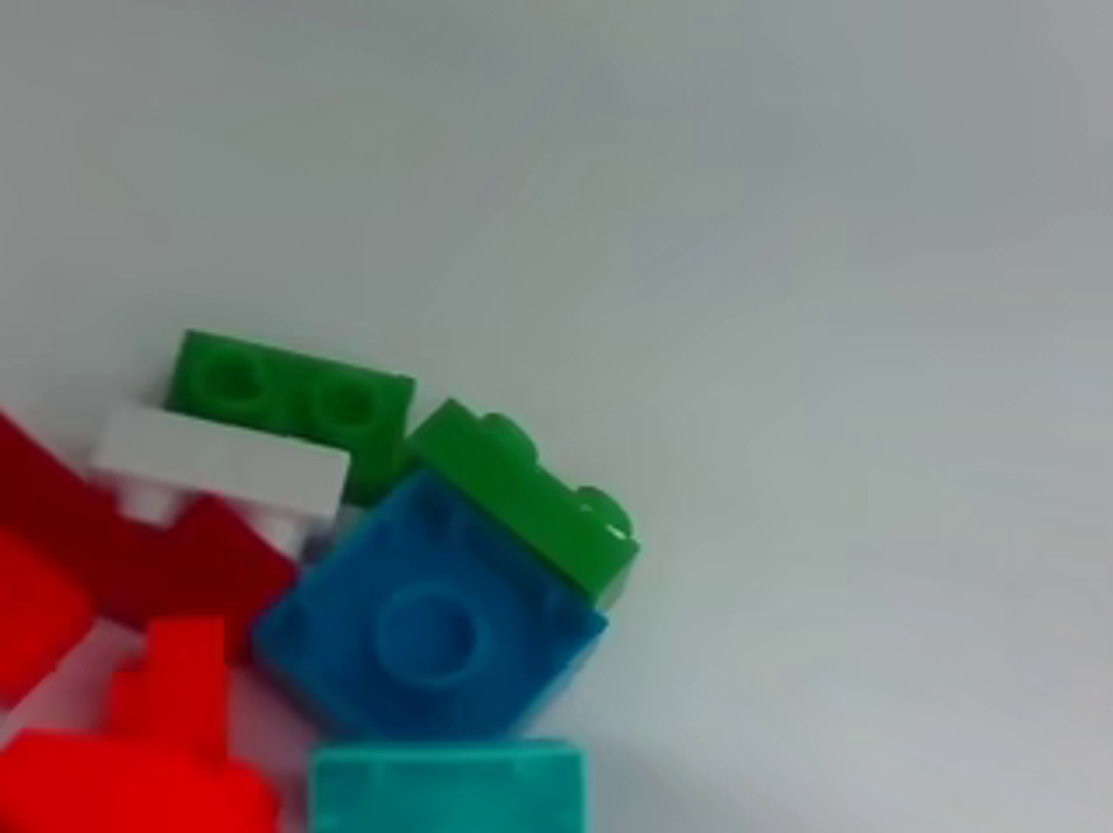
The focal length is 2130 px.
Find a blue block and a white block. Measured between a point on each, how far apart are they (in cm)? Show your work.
Blue block: pixel (435, 631), depth ≈ 26.3 cm
White block: pixel (162, 456), depth ≈ 26.5 cm
Difference in the image plane ≈ 4.0 cm
Depth difference = 26.5 - 26.3 = 0.2 cm
Straight-line distance = √(difference in the image plane² + depth difference²) = √(4.0² + 0.2²) = 4.0 cm
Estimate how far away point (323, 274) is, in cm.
29.5
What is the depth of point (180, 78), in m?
0.309
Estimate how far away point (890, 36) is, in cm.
32.1
